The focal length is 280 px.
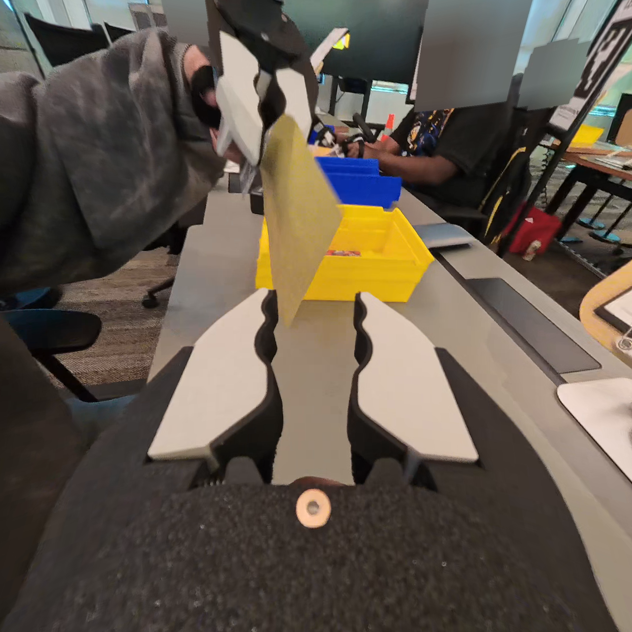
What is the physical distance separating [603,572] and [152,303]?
5.393ft

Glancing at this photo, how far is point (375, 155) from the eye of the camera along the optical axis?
3.605 ft

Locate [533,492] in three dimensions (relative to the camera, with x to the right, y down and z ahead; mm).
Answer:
(43, 35, 55)

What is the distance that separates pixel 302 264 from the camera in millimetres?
156

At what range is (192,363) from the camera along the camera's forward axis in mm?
83

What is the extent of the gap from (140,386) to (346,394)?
1.022 m

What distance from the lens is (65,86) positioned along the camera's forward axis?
0.947 ft

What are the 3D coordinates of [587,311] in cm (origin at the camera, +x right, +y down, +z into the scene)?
(33.6, -0.5, 34.4)

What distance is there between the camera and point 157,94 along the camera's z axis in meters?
0.278

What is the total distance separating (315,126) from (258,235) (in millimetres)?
788

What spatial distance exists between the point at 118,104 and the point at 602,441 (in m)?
0.689

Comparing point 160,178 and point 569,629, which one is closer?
point 569,629

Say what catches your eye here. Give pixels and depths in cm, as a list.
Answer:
- yellow bin (376,268): 46.0 cm
- worktop (433,329): 48.7 cm

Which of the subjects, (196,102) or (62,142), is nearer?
(196,102)

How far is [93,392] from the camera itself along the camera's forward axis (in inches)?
40.41

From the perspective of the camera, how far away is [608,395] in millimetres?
409

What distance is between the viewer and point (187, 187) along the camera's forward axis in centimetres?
35.2
